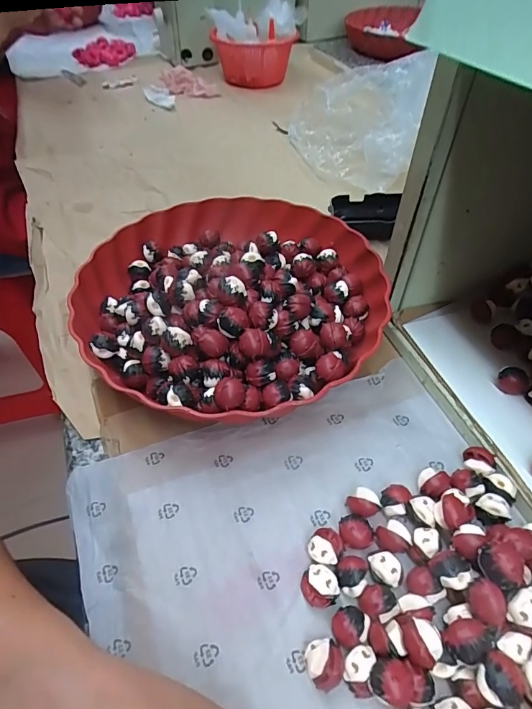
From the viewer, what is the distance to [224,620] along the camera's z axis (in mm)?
223

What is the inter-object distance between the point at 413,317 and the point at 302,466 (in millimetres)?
156

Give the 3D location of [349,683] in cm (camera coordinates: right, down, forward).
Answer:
(3.9, 15.6, 20.1)

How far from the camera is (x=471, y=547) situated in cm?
22.0

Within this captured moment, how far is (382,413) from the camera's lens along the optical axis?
307 mm

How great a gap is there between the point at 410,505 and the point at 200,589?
0.424 ft

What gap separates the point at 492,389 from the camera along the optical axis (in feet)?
1.007

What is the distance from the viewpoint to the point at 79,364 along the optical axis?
0.337 m

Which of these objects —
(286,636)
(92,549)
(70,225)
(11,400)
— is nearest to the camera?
(286,636)

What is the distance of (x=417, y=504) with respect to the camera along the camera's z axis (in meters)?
0.250

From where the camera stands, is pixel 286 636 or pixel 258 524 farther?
pixel 258 524

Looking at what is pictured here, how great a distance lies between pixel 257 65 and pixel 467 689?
774 millimetres

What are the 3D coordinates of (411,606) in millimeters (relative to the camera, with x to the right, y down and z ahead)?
(75, 130, 219)

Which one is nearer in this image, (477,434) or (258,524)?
(258,524)

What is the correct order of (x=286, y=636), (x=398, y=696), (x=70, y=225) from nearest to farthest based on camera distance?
(x=398, y=696), (x=286, y=636), (x=70, y=225)

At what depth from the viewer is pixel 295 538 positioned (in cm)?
25.3

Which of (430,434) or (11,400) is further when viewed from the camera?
(11,400)

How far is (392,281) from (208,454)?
0.613ft

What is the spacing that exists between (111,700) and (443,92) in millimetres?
316

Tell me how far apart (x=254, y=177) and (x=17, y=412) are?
81.6cm

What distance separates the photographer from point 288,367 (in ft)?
0.945

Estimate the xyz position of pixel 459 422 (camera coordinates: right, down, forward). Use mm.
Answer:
(136, 48, 297)

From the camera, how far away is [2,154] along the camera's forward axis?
0.656 m
